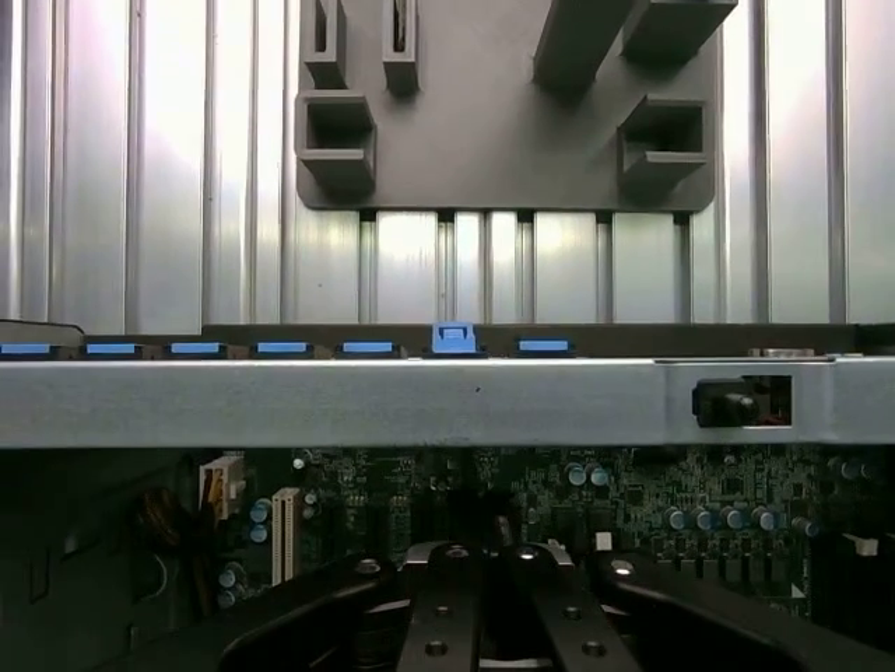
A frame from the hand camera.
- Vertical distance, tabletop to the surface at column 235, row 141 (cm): 0
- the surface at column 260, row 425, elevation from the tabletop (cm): 17
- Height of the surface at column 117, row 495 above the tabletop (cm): 8
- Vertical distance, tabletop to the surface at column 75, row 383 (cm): 17
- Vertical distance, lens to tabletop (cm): 28
